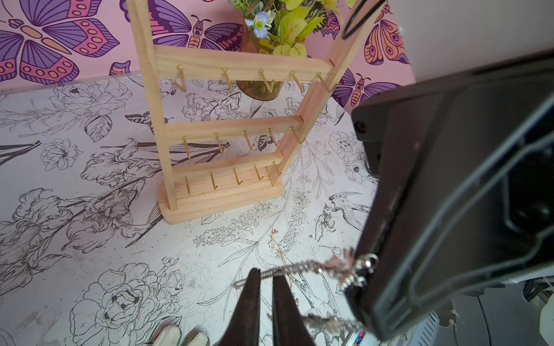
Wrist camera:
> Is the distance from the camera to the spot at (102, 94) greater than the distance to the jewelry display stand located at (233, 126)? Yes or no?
yes
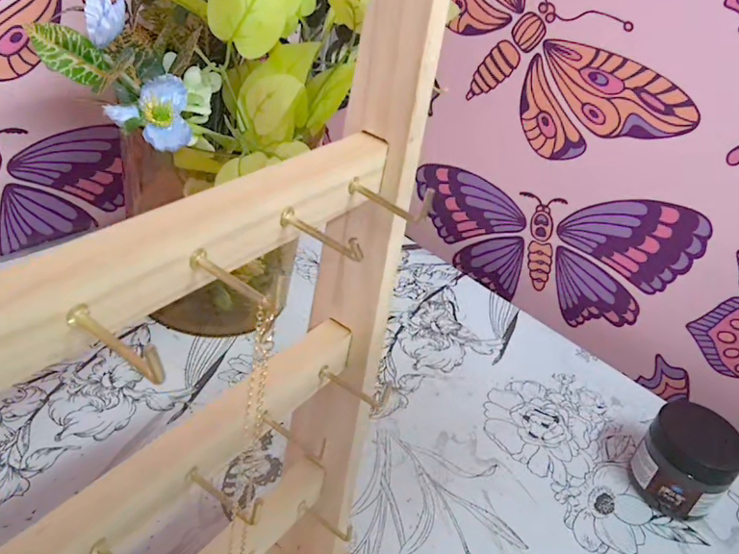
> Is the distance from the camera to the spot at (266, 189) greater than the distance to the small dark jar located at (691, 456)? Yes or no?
no
